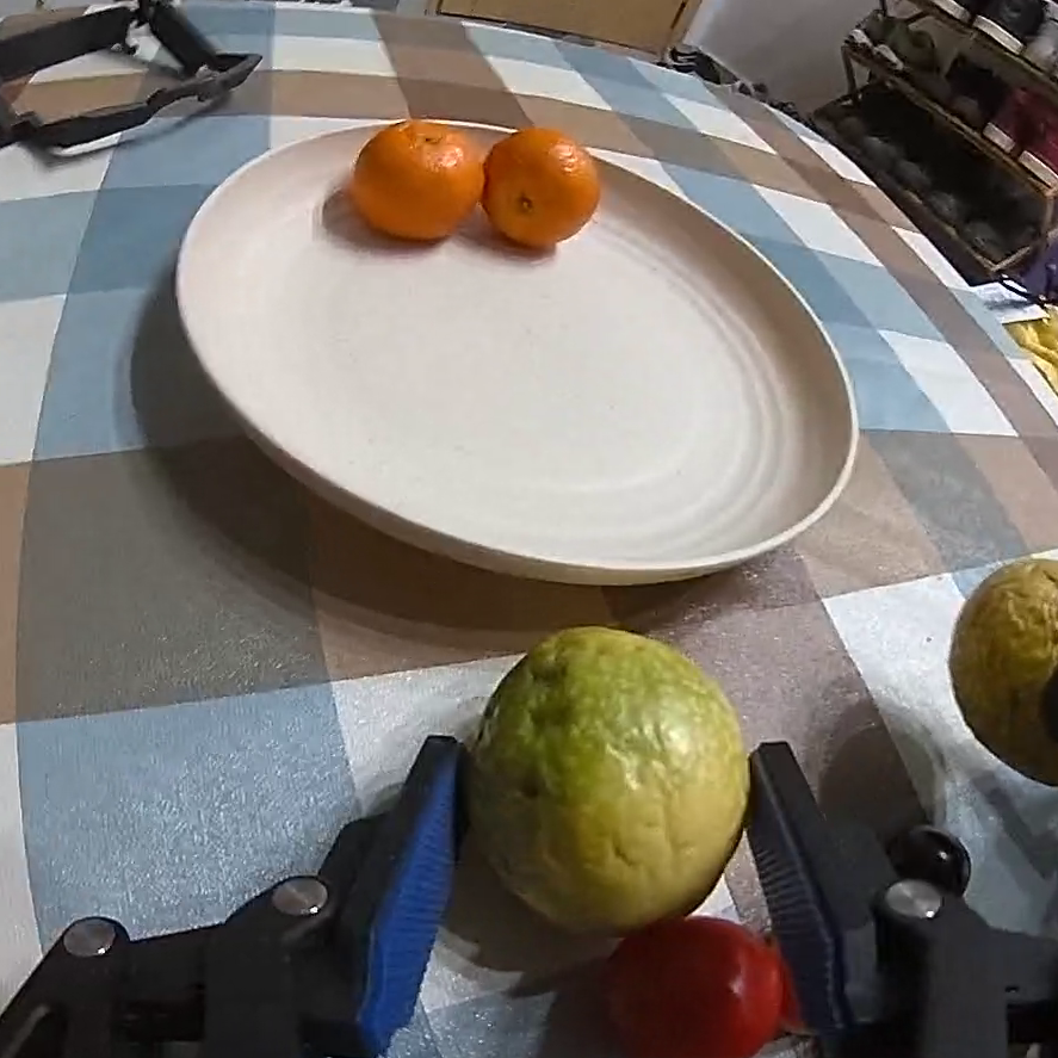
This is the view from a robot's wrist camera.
Input: Farther one, the white plate at (629, 402) or the tomato at (695, 995)?
Output: white plate
Input: Report the depth value at the shoe rack at (1040, 203). Give it in inches. Just the number.
Output: 47
Input: Could you tell me whether the yellow-green fruit at (610, 758) would fit into a gap 0.9 inches wide? (Y/N)
Output: N
